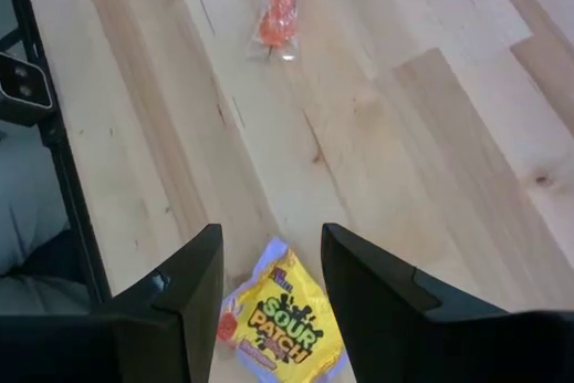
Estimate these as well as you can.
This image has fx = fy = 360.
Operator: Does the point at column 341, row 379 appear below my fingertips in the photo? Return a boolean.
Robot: True
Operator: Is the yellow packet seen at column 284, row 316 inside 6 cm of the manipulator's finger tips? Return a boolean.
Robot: False
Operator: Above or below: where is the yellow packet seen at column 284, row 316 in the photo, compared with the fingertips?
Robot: Below
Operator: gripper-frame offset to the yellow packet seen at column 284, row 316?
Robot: Right by 1.1 cm, down by 8.8 cm and forward by 6.9 cm
